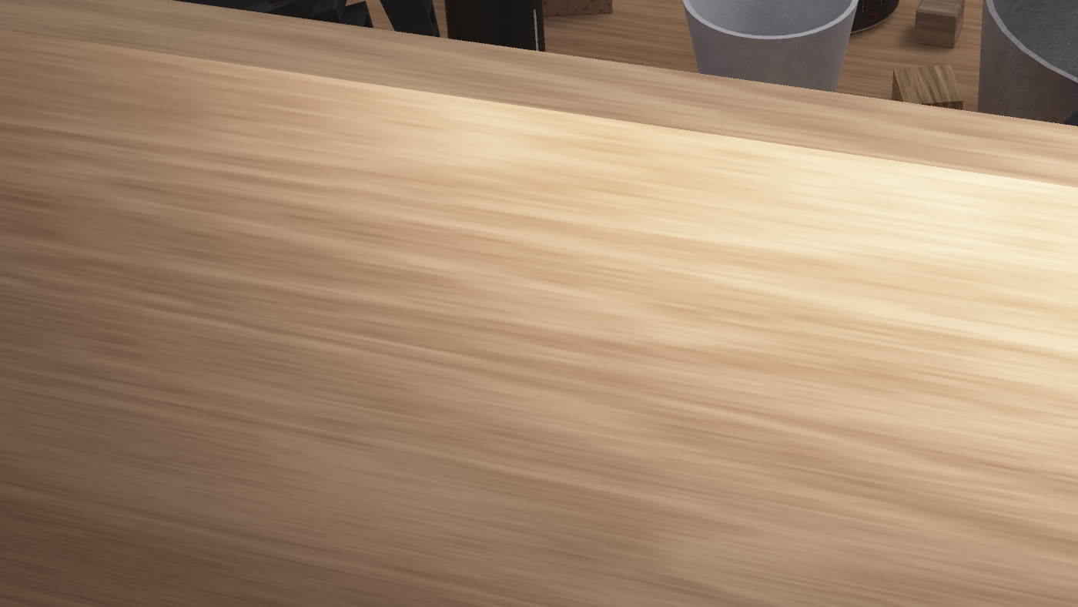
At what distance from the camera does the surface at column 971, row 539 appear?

18.9in

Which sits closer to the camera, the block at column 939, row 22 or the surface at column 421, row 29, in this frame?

the surface at column 421, row 29

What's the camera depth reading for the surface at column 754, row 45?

43.6in

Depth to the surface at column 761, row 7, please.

46.6in

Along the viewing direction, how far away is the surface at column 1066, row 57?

45.8in

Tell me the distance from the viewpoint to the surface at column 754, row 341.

18.4in

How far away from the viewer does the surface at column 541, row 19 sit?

47.9in

